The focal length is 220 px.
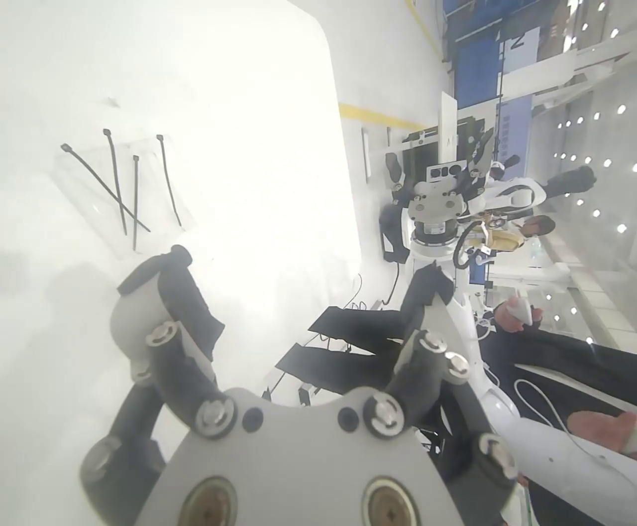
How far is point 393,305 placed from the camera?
10.215 ft

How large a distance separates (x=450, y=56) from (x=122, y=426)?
20.567 feet

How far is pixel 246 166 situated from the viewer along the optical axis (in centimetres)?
35.0

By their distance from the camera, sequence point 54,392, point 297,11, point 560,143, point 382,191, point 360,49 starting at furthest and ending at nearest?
point 560,143, point 382,191, point 360,49, point 297,11, point 54,392

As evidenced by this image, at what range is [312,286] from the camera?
0.493 m

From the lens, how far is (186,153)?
0.916ft

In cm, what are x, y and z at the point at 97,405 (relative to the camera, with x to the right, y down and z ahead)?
(-20.6, 14.2, 21.8)

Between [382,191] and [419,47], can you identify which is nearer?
[382,191]

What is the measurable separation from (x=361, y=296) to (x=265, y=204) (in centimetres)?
211.6

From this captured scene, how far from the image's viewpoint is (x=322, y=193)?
513 millimetres

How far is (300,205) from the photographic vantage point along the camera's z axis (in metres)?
0.454

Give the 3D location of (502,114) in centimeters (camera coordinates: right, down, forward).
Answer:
(383.4, -286.8, 432.4)

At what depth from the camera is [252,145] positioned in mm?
357

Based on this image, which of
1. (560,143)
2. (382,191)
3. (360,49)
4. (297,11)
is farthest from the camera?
(560,143)

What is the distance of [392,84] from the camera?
2688 mm

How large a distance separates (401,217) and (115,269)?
2.557m

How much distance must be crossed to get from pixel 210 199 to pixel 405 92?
377.5 centimetres

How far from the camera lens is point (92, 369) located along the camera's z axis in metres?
0.216

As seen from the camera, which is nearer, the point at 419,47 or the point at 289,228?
the point at 289,228

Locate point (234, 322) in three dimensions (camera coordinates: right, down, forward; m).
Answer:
(-0.110, 0.093, 0.338)

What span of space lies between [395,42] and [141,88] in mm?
3683

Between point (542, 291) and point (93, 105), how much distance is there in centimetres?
675.2

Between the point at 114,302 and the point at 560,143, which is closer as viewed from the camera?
the point at 114,302
